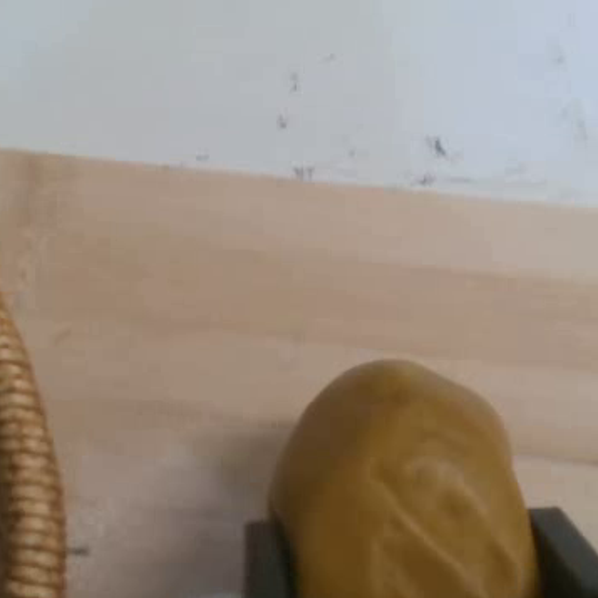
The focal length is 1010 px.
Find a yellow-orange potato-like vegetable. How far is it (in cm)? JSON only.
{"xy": [396, 494], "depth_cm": 16.3}
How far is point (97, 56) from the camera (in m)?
0.307
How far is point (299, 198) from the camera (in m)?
0.285
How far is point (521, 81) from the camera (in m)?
0.303
